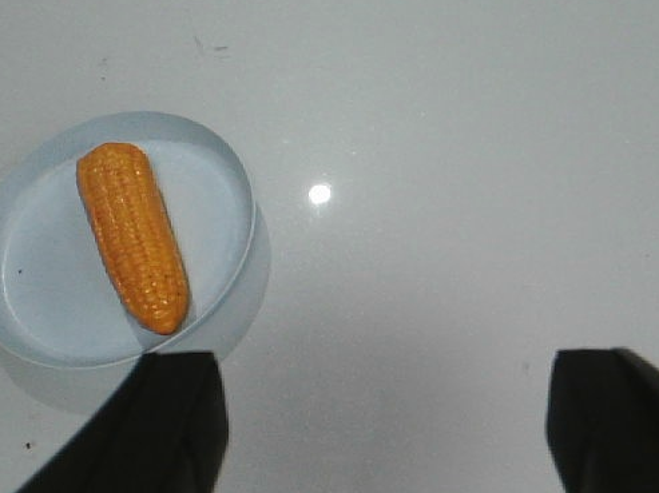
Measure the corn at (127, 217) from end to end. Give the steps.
True size: about 12.8 cm
Endpoints: (104, 145), (166, 332)
Size in pixels = sqrt((166 - 104)^2 + (332 - 145)^2) = 197 px
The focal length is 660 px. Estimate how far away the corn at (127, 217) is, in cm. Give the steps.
Depth = focal length * true size / size in pixels = 660 * 12.8 / 197 = 42.9 cm
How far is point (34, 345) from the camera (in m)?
0.404
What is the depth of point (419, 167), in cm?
44.8
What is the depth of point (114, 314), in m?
0.412
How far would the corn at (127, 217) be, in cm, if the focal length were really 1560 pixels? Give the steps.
Depth = focal length * true size / size in pixels = 1560 * 12.8 / 197 = 101.4 cm
